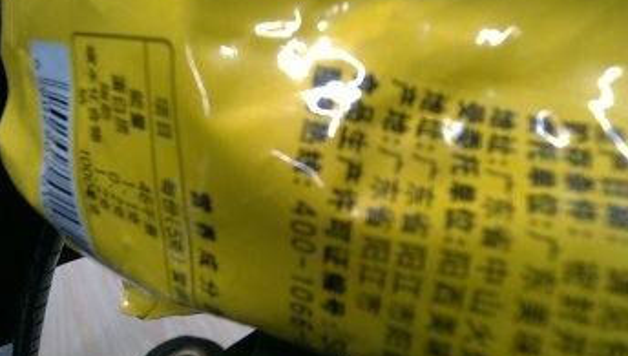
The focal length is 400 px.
### How do the spot at pixel (x=53, y=313) and the spot at pixel (x=464, y=130) compare, which is closer to the camera? Return JSON.
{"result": "spot at pixel (x=464, y=130)"}

### How do the spot at pixel (x=104, y=344) and the spot at pixel (x=260, y=72) compare, which is closer to the camera? Return JSON.
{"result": "spot at pixel (x=260, y=72)"}

### So how far away from us is the spot at pixel (x=619, y=150) in this picture, in m? Return JSON.
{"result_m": 0.049}

